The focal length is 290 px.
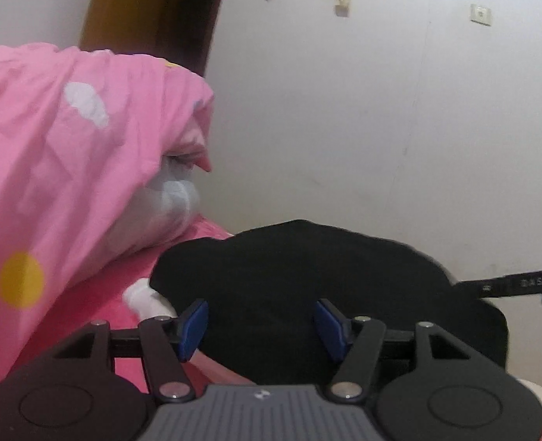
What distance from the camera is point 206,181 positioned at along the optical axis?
1.769m

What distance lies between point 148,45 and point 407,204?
7.318 feet

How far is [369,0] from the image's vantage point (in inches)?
36.83

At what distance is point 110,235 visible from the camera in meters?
0.329

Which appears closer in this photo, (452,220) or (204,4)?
(452,220)

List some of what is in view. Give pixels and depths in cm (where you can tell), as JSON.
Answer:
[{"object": "heaped pink quilt", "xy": [48, 157], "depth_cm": 21.7}, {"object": "pink bed", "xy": [75, 294], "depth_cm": 29.8}, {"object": "black garment", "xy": [298, 267]}]

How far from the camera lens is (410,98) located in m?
0.952

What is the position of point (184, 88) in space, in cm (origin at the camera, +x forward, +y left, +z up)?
(47.8, 15.5, 24.5)

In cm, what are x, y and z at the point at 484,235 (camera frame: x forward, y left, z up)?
(85.5, -78.0, -4.1)

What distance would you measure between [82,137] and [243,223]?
1356 mm

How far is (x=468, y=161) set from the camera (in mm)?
859

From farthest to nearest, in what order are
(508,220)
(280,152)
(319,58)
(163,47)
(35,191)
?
(163,47), (280,152), (319,58), (508,220), (35,191)

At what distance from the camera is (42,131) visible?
0.690ft

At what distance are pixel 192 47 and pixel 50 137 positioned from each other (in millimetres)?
1860

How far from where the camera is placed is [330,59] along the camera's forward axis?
112.1 cm

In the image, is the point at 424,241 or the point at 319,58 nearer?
the point at 424,241

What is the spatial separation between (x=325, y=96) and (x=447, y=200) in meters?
0.661

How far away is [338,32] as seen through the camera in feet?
3.491
